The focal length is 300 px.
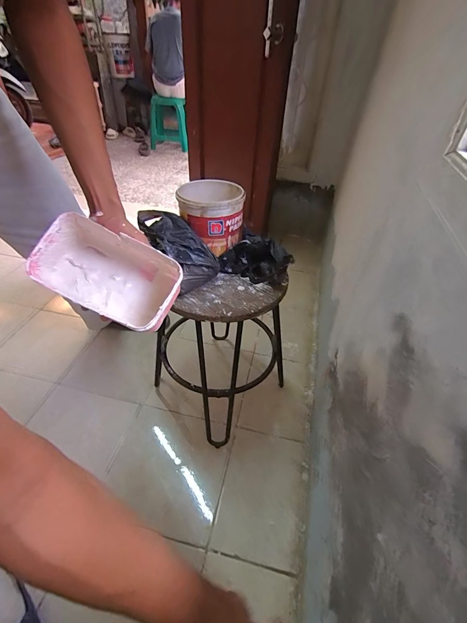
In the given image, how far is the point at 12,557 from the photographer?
0.21 meters

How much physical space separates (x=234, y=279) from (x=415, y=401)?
46.0cm

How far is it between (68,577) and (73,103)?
51.5cm

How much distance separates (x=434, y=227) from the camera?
1.255 ft

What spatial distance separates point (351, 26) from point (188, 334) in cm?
140.7

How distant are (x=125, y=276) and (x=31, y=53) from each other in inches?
11.33

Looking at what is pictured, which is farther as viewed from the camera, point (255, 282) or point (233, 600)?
point (255, 282)

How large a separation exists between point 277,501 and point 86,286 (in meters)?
0.70

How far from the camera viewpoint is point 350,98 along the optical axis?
1332 millimetres

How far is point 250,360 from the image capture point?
1.11 m

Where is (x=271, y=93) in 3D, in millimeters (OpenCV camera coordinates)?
(147, -838, 1157)

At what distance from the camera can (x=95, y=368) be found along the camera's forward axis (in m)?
1.06

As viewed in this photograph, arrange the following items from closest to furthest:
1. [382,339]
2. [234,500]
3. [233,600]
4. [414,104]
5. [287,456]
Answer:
1. [233,600]
2. [382,339]
3. [414,104]
4. [234,500]
5. [287,456]

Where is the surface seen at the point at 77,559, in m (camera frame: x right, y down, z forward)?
(-0.121, 0.192, 0.233)

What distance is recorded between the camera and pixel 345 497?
504 mm

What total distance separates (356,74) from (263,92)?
1.455ft

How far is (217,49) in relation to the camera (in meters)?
1.27

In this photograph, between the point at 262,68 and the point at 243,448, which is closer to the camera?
the point at 243,448

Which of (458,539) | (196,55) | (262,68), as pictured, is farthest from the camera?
(196,55)

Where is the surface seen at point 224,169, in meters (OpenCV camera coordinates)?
(-0.045, -0.703, 1.496)

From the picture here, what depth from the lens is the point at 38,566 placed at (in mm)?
216

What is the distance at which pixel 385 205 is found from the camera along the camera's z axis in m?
0.61
